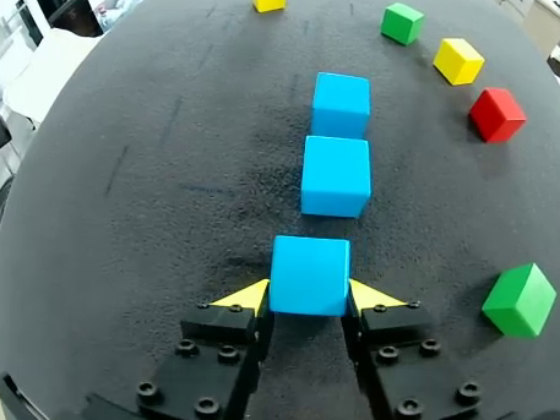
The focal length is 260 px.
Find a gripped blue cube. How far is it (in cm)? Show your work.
Pixel: (310, 268)
Edges: (271, 273), (348, 278)
Span in the image = sqrt((348 - 271)^2 + (278 - 273)^2) = 77 px
Real span: about 2.9 cm
Depth = focal length * real span / span in the image = 260 * 2.9 / 77 = 9.8 cm
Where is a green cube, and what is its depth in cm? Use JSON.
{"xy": [402, 21], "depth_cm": 19.1}
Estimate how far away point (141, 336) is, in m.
0.103
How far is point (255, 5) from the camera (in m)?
0.238
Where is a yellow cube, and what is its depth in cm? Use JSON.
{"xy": [460, 63], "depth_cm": 16.9}
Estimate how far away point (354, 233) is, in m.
0.134
